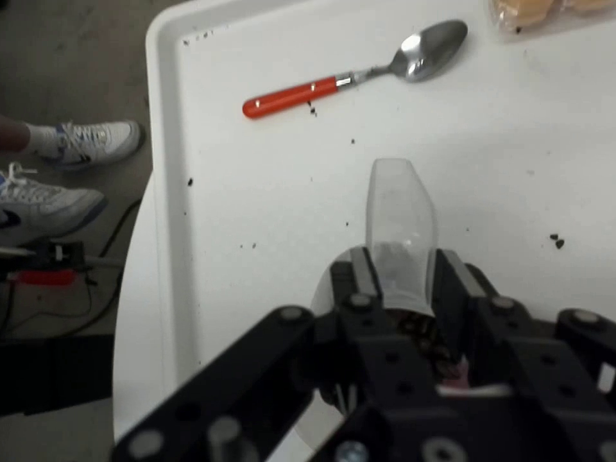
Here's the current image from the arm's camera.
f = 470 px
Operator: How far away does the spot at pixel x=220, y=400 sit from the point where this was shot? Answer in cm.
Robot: 9.3 cm
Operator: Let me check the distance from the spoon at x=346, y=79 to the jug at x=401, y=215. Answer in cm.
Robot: 23.5 cm
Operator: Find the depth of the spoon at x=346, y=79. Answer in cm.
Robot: 39.3 cm
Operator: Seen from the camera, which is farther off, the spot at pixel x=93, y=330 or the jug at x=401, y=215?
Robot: the spot at pixel x=93, y=330
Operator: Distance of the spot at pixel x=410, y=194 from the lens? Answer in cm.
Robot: 19.8 cm
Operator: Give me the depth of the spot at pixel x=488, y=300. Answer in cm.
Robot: 13.1 cm
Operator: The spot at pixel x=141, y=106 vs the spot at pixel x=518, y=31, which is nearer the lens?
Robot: the spot at pixel x=518, y=31
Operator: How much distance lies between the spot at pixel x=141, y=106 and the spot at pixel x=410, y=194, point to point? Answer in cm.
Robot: 134.7 cm
